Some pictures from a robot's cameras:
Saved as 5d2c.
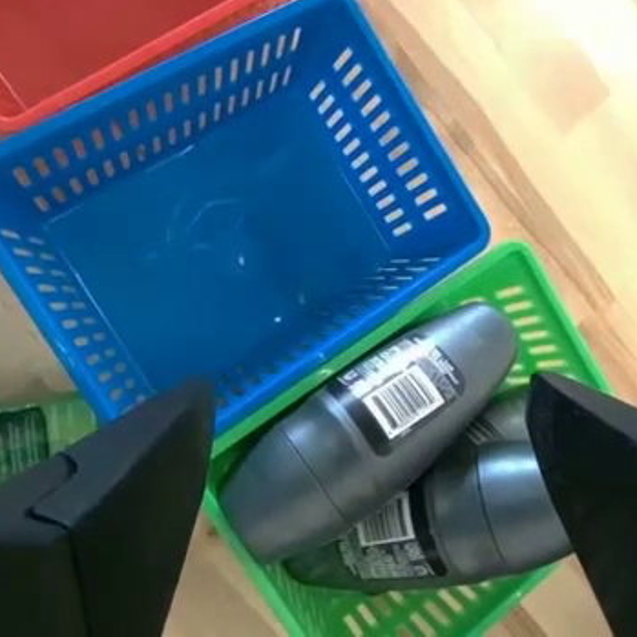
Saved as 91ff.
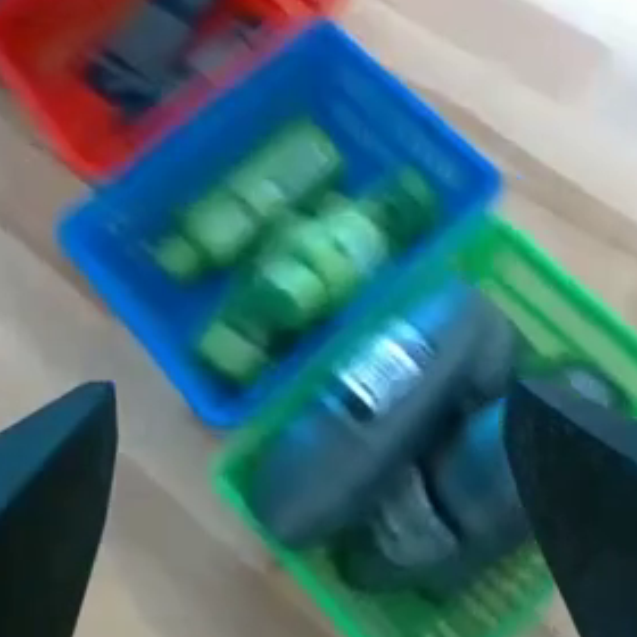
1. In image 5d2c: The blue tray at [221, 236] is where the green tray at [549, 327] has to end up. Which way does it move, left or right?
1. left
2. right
1
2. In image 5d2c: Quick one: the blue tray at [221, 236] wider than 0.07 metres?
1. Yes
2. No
1
